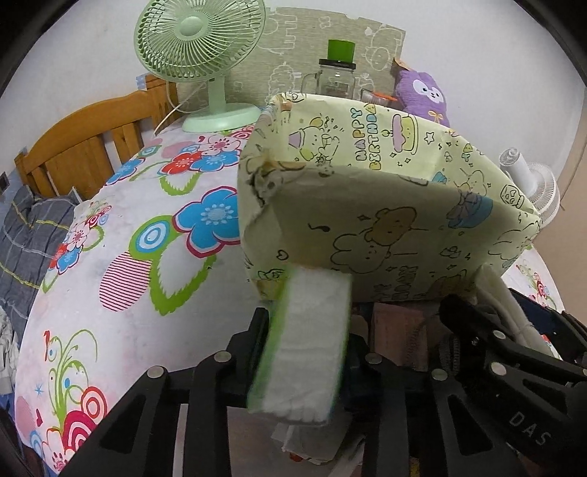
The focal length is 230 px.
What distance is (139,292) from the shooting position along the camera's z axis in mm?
142

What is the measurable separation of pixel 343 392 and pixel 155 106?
2.119 ft

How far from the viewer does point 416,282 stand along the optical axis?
12.4 centimetres

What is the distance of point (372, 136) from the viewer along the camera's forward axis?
189mm

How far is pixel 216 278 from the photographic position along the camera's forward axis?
0.515ft

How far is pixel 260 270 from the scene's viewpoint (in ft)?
0.368

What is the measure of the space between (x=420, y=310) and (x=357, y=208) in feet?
0.356

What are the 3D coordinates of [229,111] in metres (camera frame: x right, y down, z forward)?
(-0.134, -0.292, 0.373)

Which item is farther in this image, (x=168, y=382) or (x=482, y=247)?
(x=482, y=247)

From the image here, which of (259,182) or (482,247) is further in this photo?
(482,247)

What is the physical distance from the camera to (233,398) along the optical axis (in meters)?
0.062

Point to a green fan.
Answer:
[198, 48]

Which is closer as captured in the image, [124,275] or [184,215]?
[124,275]

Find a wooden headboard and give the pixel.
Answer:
(84,146)

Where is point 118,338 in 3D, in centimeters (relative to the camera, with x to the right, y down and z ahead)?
(-12.7, 5.9, 11.6)

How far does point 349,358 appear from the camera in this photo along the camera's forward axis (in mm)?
79

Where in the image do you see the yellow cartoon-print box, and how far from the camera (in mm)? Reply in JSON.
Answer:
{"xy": [385, 219], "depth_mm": 82}

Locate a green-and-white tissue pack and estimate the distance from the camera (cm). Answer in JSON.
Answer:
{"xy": [307, 341], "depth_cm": 7.3}

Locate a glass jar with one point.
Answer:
(335, 77)

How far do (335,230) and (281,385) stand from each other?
6.0 cm

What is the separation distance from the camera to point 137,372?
105mm

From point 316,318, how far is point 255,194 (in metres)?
0.048
